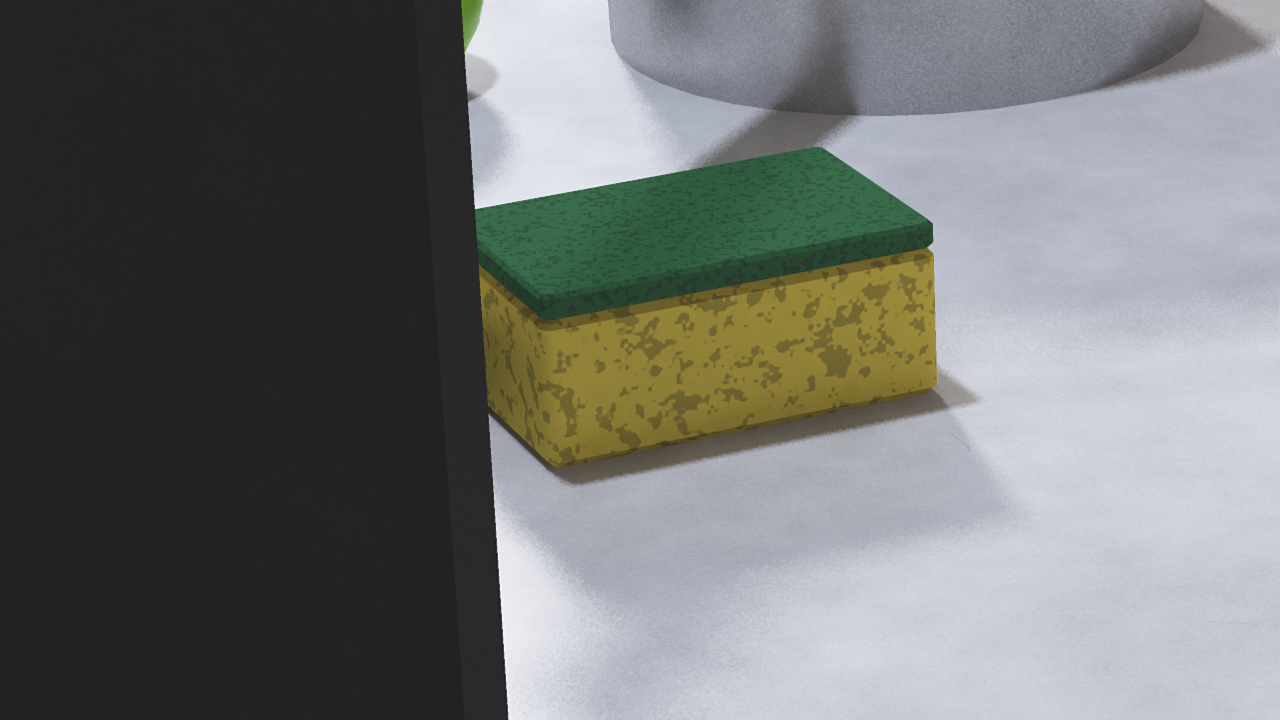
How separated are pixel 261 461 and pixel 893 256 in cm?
41.2

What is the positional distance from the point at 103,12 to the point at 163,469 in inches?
2.51

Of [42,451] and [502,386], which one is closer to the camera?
[42,451]

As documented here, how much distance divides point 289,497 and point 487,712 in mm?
39

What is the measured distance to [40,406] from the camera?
24.45 inches

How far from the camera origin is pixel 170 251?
59.1 centimetres

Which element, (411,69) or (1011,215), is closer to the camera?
(411,69)

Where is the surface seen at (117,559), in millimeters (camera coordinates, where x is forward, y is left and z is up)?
(620, 72, -27)

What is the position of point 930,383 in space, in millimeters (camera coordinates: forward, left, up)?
(1002, -64, -5)

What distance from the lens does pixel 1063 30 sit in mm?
1185

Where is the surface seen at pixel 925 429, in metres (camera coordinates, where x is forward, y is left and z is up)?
(0.985, -0.062, -0.015)

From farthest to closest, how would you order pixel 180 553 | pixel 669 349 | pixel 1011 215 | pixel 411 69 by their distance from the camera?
pixel 1011 215, pixel 669 349, pixel 180 553, pixel 411 69

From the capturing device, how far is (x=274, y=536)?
0.59 m

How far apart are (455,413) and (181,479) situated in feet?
0.18

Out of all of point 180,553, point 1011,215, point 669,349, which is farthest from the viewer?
point 1011,215

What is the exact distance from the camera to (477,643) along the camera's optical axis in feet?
1.90

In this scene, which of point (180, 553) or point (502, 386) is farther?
point (502, 386)

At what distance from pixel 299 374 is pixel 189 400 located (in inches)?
0.93

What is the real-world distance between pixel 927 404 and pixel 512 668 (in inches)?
6.07

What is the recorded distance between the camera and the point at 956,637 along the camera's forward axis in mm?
886

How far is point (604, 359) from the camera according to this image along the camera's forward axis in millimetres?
968

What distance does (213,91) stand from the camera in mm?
575

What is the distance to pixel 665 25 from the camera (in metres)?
1.21
